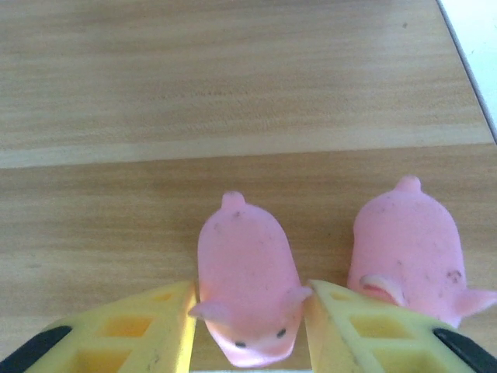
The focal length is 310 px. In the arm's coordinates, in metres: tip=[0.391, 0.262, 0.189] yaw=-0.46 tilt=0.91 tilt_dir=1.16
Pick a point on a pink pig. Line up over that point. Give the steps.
Pink pig: at (252, 293)
Spot straight below the gripper: (251, 295)
Error right in the picture ≈ 0.001 m
Error up in the picture ≈ 0.000 m
Picture right, in the arm's axes = (cos(yaw), sin(yaw)) = (cos(-0.46), sin(-0.46)) = (0.896, -0.444)
Picture up, in the arm's axes = (-sin(yaw), cos(yaw)) = (0.444, 0.896)
Move = error right · picture right + error up · picture up = 0.001 · (0.896, -0.444) + 0.000 · (0.444, 0.896) = (0.001, 0.000) m
New position = tip + move = (0.391, 0.262) + (0.001, 0.000) = (0.392, 0.262) m
Length of the move = √(0.001² + 0.000²) = 0.001 m
Lined up before moving (within 0.02 m)? 0.001 < 0.02, so yes
